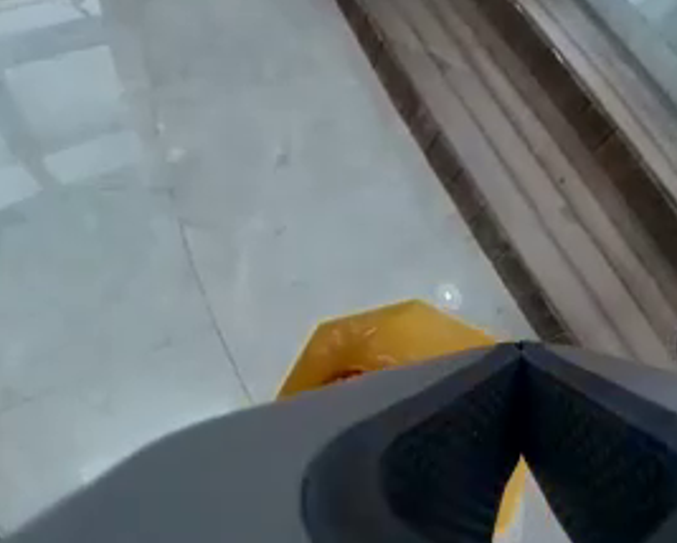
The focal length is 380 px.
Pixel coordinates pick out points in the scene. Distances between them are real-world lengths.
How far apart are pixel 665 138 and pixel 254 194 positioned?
0.937 m

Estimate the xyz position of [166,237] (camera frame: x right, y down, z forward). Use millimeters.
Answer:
(-283, -45, 668)

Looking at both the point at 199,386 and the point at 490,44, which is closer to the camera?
the point at 199,386

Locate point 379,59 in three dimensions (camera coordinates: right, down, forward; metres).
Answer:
(0.064, -0.476, 0.800)

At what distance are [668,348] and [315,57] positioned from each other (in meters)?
1.006

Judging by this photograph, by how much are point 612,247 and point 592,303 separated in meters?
0.150

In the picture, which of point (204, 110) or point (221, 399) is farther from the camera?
point (204, 110)

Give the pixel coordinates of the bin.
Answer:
(358, 348)

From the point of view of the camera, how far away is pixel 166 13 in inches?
31.91

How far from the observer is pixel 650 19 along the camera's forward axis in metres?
0.688

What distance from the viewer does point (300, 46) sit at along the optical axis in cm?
83.3

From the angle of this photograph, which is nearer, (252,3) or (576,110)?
(576,110)

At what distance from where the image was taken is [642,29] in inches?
27.52

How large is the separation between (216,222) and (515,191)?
21.15 inches

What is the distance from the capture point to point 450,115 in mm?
699

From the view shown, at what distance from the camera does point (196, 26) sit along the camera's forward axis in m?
0.811

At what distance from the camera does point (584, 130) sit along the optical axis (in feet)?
2.341

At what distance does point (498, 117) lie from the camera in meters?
0.716
